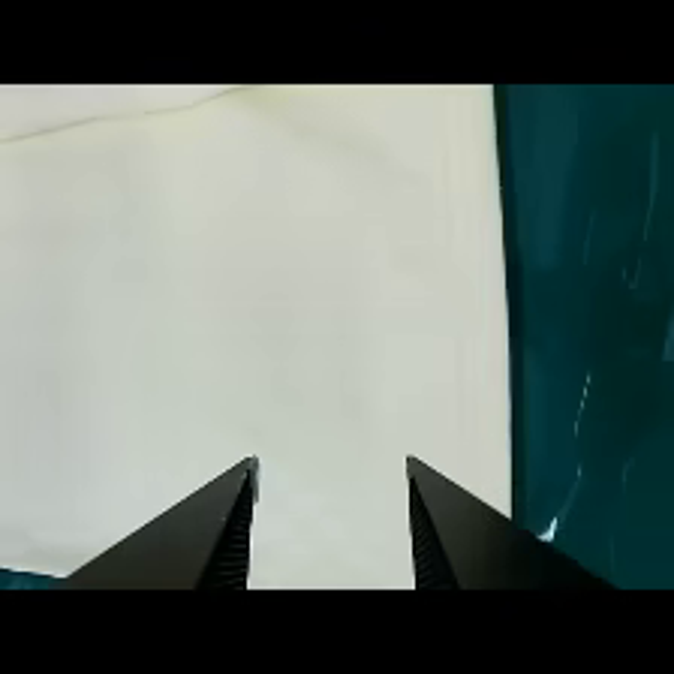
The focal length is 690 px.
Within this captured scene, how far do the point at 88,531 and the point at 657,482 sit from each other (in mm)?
264

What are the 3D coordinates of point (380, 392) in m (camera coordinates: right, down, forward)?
(0.036, 0.008, 0.283)

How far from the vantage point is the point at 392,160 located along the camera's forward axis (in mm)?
256

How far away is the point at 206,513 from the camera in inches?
5.25

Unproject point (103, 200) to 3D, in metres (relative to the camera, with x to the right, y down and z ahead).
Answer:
(-0.082, -0.076, 0.300)

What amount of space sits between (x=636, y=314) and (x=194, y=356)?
0.178 metres

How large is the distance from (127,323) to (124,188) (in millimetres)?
60

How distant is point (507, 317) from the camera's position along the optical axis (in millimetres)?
258

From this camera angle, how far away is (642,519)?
264mm

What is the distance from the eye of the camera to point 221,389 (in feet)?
1.013

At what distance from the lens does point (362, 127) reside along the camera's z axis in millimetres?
257

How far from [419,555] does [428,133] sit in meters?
0.162

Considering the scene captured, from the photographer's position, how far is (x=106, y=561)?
11.3 cm

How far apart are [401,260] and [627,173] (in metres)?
0.081

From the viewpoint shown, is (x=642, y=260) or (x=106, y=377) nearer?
(x=642, y=260)

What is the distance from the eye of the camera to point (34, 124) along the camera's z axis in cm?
30.2

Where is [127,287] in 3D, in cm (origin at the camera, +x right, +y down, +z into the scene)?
(-7.4, -3.9, 30.9)

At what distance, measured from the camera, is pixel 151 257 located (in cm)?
30.1

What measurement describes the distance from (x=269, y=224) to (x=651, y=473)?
0.175 metres
